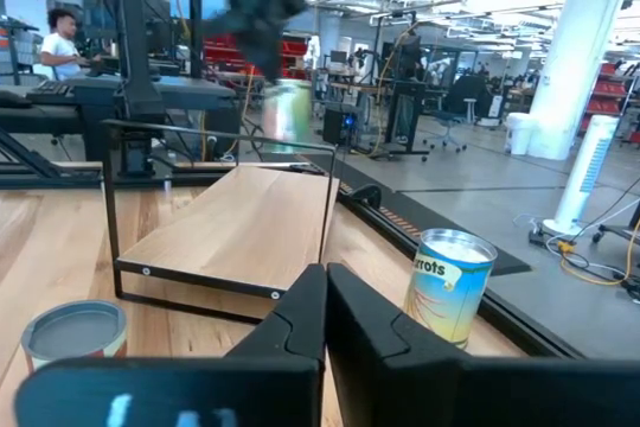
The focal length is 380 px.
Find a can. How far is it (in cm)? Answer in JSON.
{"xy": [455, 256], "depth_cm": 33.2}
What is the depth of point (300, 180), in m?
0.67
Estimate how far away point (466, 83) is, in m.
4.62
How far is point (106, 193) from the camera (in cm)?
35.7
